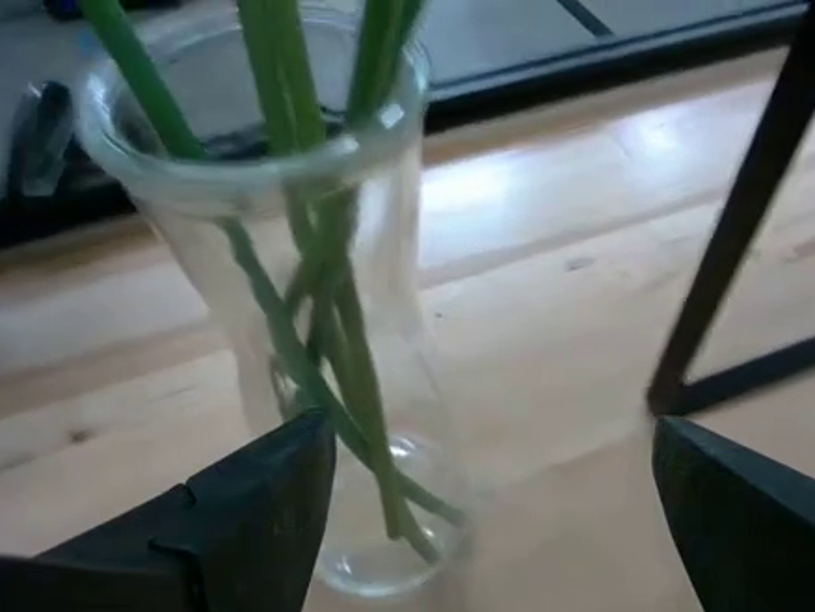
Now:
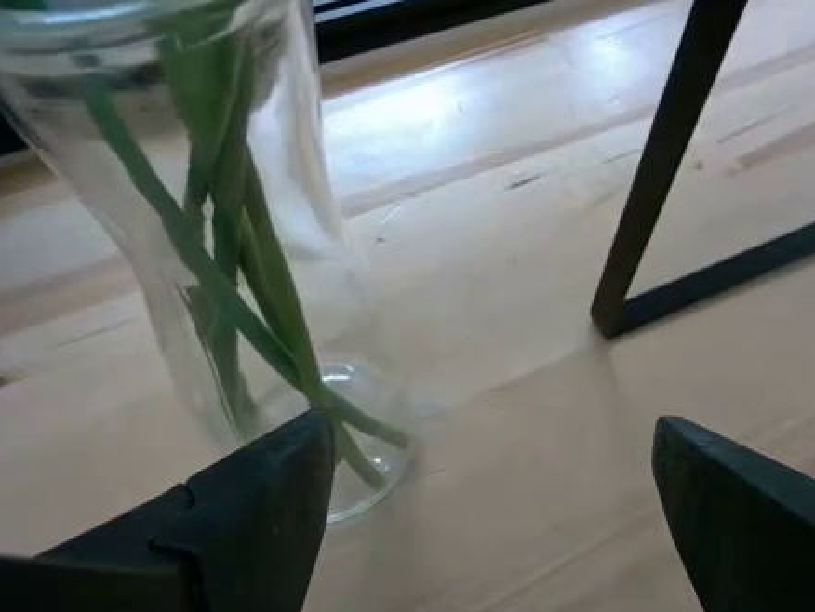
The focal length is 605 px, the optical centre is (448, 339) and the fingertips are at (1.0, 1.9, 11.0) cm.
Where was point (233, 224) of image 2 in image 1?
[324, 318]
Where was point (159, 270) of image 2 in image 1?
[254, 356]
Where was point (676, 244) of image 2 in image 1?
[733, 328]
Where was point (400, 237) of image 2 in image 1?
[458, 313]
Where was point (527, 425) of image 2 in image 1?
[581, 507]
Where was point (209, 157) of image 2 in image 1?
[315, 266]
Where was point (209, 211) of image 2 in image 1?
[307, 308]
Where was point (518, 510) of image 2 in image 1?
[569, 596]
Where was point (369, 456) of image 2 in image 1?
[423, 528]
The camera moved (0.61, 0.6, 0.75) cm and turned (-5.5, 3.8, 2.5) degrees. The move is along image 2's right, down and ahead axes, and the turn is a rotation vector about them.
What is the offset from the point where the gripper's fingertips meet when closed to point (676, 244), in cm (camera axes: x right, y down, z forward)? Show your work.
Match in image 1: (733, 328)
Lens distortion: small, but the parallax is too slight for a reliable depth
Depth ≈ 22.5 cm
Right of the camera = (x - centre x) · depth / focal length = (676 - 448) · 22.5 / 605 = 8.5 cm
Down from the camera = (y - centre y) · depth / focal length = (244 - 339) · 22.5 / 605 = -3.5 cm
Offset = (right, down, depth) - fingertips = (8.5, -3.5, 22.5) - (1.0, 1.9, 11.0) = (7.5, -5.4, 11.5) cm
Between the fingers? no
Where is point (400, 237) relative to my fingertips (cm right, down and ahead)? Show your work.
Match in image 1: (458, 313)
Lens distortion: small
With the camera's turn undone = (458, 313) rotated by (5.5, -3.8, -2.5) degrees = (415, 255)
Disparity in y = 255 - 237 = 18 px
Pixels from centre = 255 - 339 = -84 px
Depth = (focal length · move down - pixels from centre · move ahead) / disparity = (605 · 0.6 - (-84) · 0.75) / 18 = (363 - (-63)) / 18 = 426 / 18 = 23.7 cm
Right of the camera = (x - centre x) · depth / focal length = (400 - 448) · 23.7 / 605 = -1.9 cm
Down from the camera = (y - centre y) · depth / focal length = (237 - 339) · 23.7 / 605 = -4.0 cm
Offset = (right, down, depth) - fingertips = (-1.9, -4.0, 23.7) - (1.0, 1.9, 11.0) = (-2.9, -5.9, 12.7) cm
Between the fingers? no
